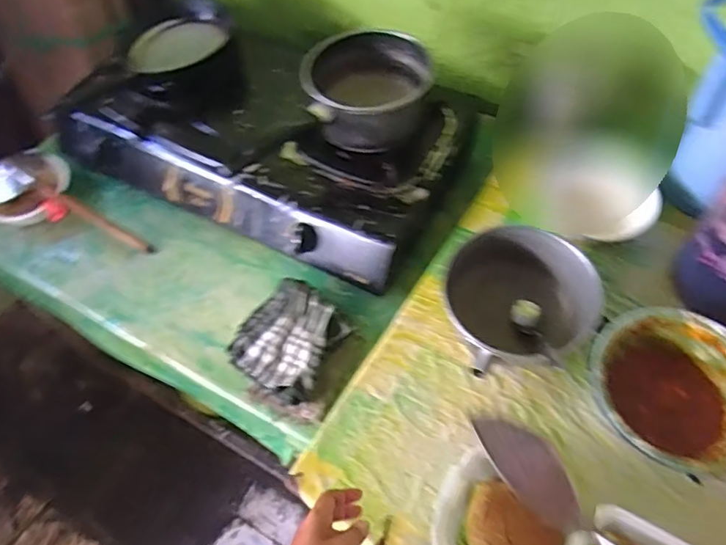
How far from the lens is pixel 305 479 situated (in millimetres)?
641

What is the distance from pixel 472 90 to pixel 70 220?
2.540 ft

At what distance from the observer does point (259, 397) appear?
2.509ft

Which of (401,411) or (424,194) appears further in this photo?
(424,194)

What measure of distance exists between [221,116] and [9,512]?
3.781 ft

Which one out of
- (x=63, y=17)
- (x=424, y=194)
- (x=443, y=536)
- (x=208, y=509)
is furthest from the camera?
(x=208, y=509)

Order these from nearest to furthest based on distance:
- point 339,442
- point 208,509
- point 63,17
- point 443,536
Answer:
point 443,536 < point 339,442 < point 63,17 < point 208,509

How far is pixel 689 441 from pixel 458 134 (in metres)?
0.547

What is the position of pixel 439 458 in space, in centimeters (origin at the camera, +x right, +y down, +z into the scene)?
(8.8, 21.8, 64.7)

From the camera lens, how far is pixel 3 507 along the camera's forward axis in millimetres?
1356

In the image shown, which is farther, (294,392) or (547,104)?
(547,104)

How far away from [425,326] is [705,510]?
36.3cm

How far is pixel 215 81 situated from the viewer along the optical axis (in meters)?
1.003

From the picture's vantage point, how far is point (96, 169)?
99.2 cm

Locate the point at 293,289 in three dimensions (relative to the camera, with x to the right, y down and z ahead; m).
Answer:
(-0.105, 0.025, 0.815)

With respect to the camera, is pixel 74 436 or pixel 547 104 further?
pixel 74 436

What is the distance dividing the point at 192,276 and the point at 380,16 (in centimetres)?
58.4

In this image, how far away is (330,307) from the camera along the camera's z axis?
78.4 centimetres

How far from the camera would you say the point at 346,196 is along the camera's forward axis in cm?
83.2

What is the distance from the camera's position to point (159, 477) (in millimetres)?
1335

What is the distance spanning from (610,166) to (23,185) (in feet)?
3.202

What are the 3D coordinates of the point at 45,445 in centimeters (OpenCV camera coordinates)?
(-85.6, 46.6, 142.8)

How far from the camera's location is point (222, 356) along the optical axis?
79.5 cm
